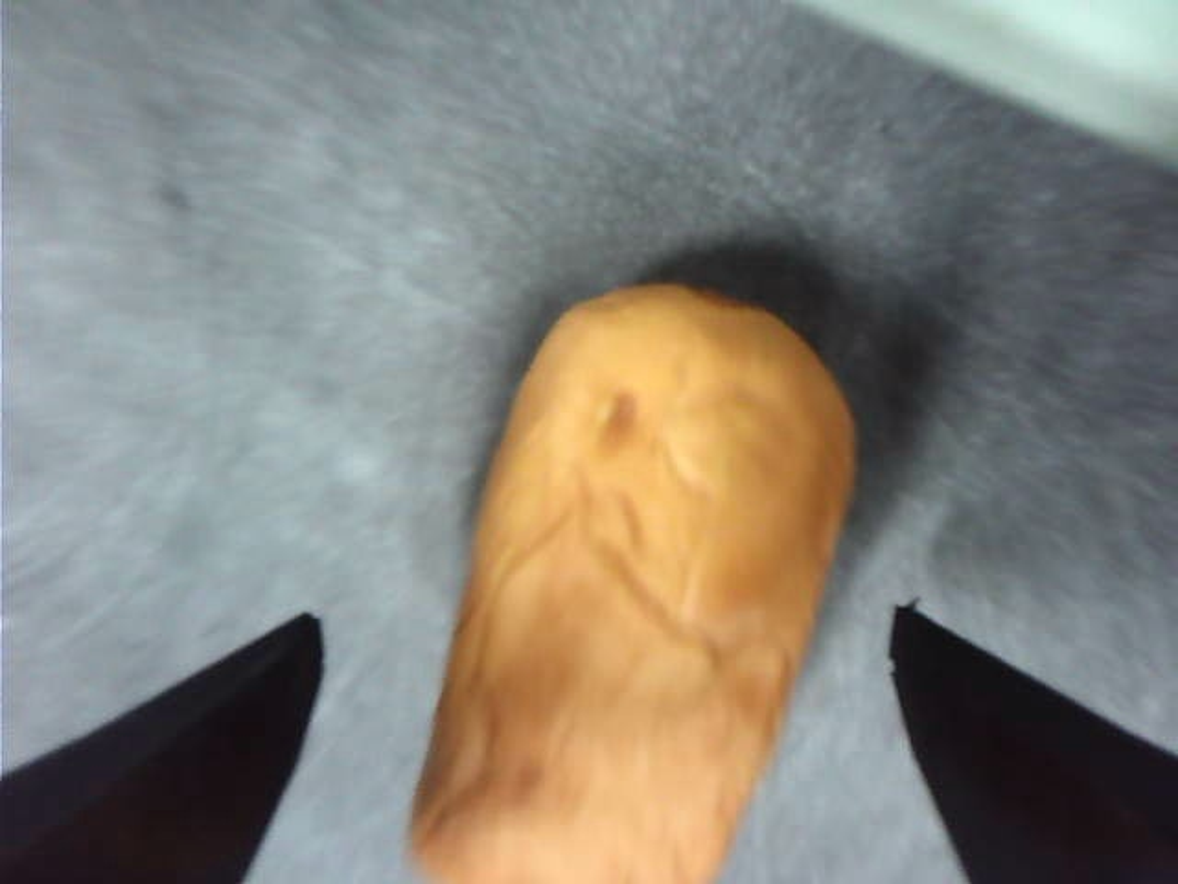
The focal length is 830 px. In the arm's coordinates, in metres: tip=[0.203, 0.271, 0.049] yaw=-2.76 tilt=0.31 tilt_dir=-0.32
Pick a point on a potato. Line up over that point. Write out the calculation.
Potato: at (645, 608)
Going straight down, the gripper lands at: (610, 638)
Offset right in the image ≈ 0.010 m
Offset up in the image ≈ 0.014 m
Image right, in the arm's axes = (cos(yaw), sin(yaw)) = (cos(-2.76), sin(-2.76)) = (-0.928, -0.372)
Image up, in the arm's axes = (-sin(yaw), cos(yaw)) = (0.372, -0.928)
Move = offset right * image right + offset up * image up = 0.010 * (-0.928, -0.372) + 0.014 * (0.372, -0.928) = (-0.004, -0.017) m
Target = tip + move = (0.203, 0.271) + (-0.004, -0.017) = (0.199, 0.254) m
Length of the move = sqrt((-0.004)^2 + (-0.017)^2) = 0.017 m
Lined up already (within 0.02 m)? 0.017 < 0.02, so yes
